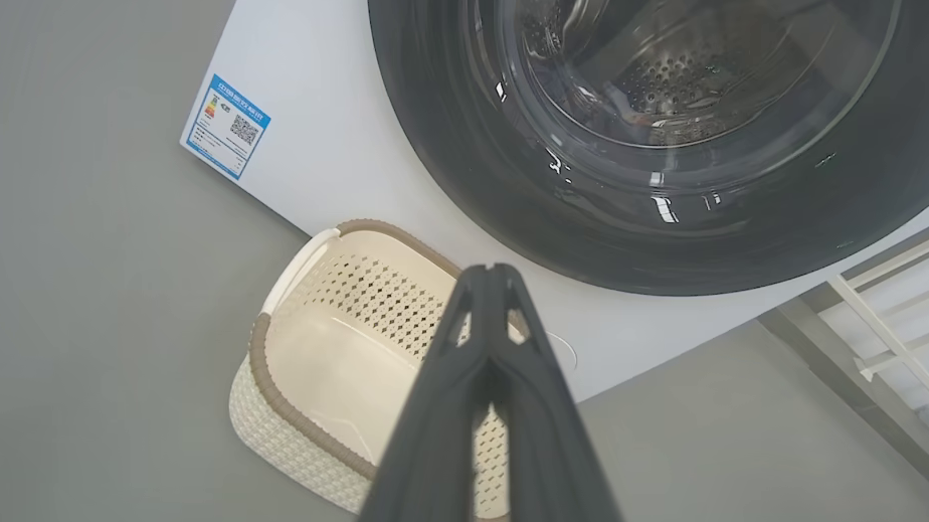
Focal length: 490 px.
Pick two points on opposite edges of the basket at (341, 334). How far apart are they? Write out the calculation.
Real size ≈ 22.6 cm
Opposite edges: (284, 472), (387, 224)
Size in pixels = √((387 − 284)² + (472 − 224)²) = 269 px
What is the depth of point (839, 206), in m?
0.39
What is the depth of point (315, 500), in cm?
42.2
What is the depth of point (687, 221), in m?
0.43
